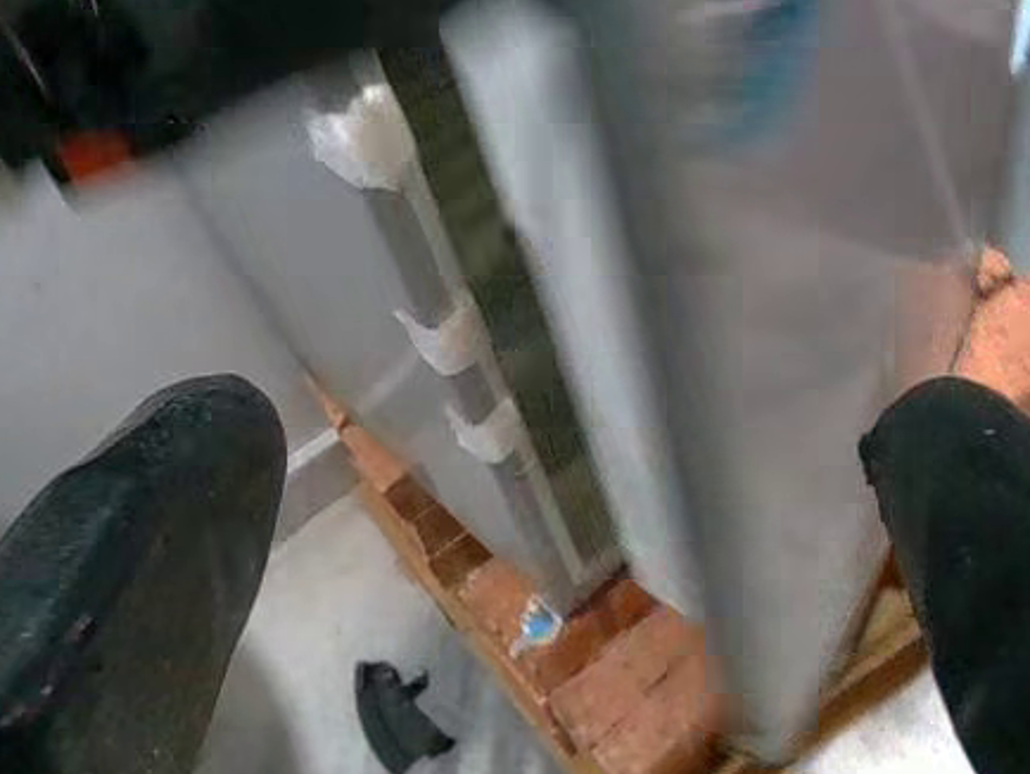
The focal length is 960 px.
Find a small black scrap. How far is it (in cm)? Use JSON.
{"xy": [392, 715], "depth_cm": 89.6}
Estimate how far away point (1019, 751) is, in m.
0.075
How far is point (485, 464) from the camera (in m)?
0.529
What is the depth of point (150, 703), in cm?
6.9
